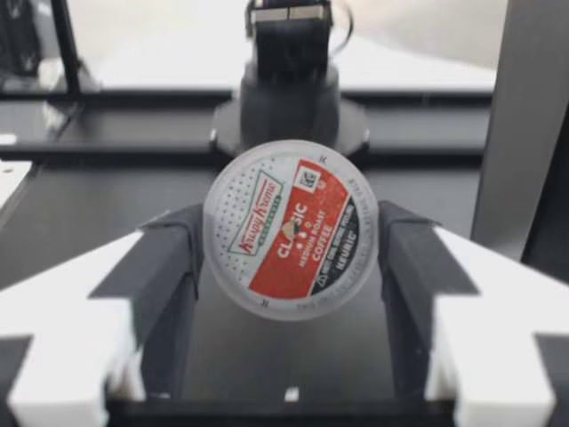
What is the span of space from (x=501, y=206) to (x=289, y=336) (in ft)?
0.680

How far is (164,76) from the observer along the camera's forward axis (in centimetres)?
93.2

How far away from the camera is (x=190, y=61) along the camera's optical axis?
3.198ft

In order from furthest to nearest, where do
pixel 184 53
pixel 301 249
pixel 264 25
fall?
pixel 184 53, pixel 264 25, pixel 301 249

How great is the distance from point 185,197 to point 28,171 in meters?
0.210

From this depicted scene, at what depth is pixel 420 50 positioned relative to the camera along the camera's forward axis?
98.9 cm

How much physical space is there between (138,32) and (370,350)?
2.326 feet

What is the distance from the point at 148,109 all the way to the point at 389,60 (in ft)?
1.404

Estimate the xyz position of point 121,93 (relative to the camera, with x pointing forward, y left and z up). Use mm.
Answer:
(851, 241, 192)

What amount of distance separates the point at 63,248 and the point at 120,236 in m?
0.056

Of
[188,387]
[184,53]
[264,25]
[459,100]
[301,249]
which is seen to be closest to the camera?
[301,249]

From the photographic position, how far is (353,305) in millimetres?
507

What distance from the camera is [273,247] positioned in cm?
12.6

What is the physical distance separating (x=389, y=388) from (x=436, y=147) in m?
0.370

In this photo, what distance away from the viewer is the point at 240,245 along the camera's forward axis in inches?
4.99

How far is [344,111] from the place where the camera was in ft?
2.478

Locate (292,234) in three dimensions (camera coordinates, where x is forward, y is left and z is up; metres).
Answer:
(0.125, -0.002, -0.003)

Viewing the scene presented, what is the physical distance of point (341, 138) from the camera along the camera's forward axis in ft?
2.294

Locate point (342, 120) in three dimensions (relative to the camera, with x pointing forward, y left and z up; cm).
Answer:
(73.5, -7.9, 13.1)

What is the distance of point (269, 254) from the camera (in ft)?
0.414

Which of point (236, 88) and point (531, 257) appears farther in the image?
point (236, 88)

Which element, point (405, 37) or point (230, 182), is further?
point (405, 37)

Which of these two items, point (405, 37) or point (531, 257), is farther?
point (405, 37)
